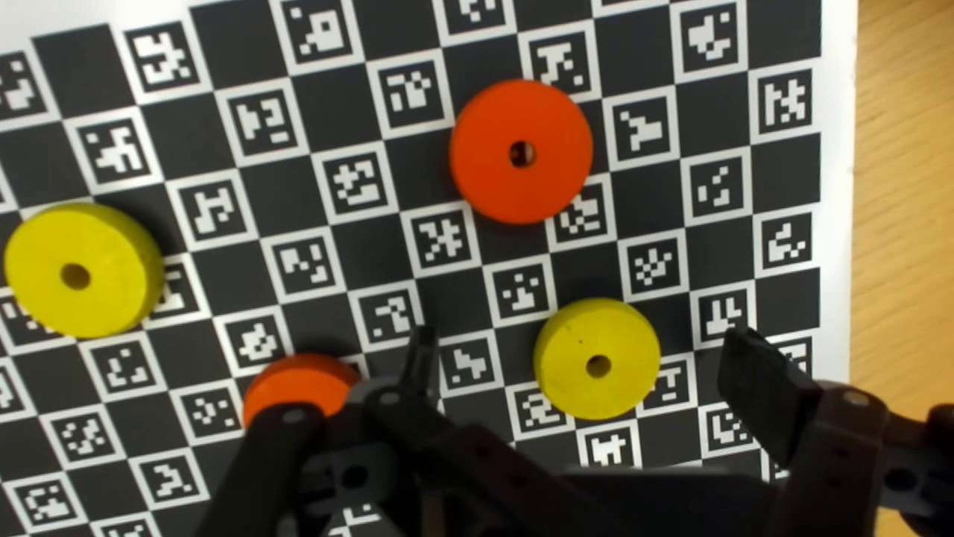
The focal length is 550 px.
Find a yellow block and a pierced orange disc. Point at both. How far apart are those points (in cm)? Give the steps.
Yellow block: at (80, 258), depth ≈ 14.2 cm
Pierced orange disc: at (522, 139), depth ≈ 13.9 cm
Gap across the image ≈ 11.8 cm
Depth gap = 14.2 - 13.9 = 0.3 cm
Distance = √(gap across the image² + depth gap²) = √(11.8² + 0.3²) = 11.8 cm
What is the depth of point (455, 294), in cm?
16.1
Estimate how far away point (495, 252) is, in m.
0.158
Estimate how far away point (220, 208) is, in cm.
15.0
